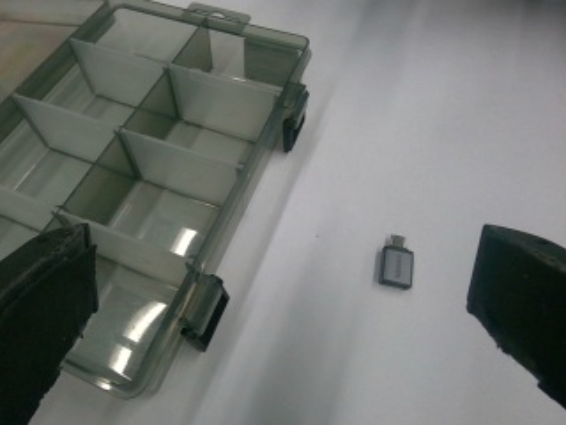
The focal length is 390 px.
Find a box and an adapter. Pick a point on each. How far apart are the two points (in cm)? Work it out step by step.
Box: at (92, 177), depth: about 17.4 cm
Adapter: at (397, 264), depth: about 18.3 cm
Difference in the image plane: about 14.7 cm
Depth difference = 18.3 - 17.4 = 0.9 cm
Straight-line distance = sqrt(difference in the image plane^2 + depth difference^2) = sqrt(14.7^2 + 0.9^2) = 14.7 cm
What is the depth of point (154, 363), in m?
0.134
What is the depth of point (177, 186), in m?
0.205
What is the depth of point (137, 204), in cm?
20.7
